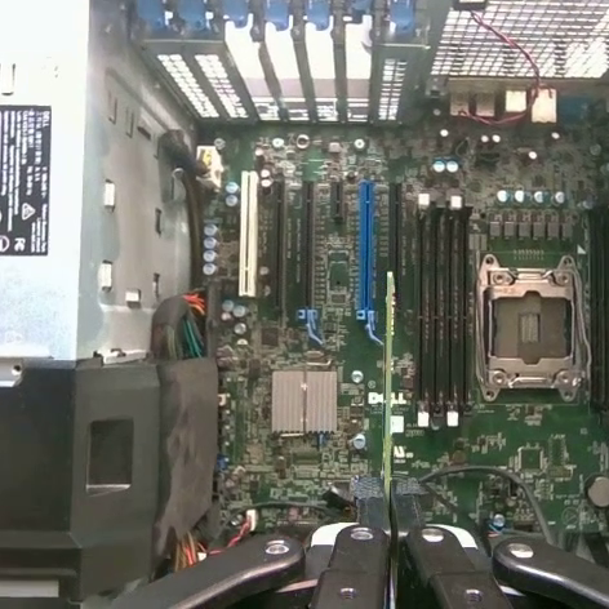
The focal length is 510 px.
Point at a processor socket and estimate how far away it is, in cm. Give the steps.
Position in the image: (532, 330)
Opposite edges: (532, 269), (532, 387)
Apparent size = 387 − 269 = 118 px
Real size ≈ 8.3 cm
Depth = focal length × real size ÷ apparent size = 510 × 8.3 ÷ 118 = 35.9 cm
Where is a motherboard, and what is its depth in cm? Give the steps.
Position in the image: (511, 231)
Opposite edges: (428, 122), (430, 470)
Apparent size = √((430 − 428)² + (470 − 122)²) = 348 px
Real size ≈ 24.5 cm
Depth = focal length × real size ÷ apparent size = 510 × 24.5 ÷ 348 = 35.9 cm
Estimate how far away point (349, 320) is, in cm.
35.7
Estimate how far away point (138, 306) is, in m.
0.27
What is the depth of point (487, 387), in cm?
35.3
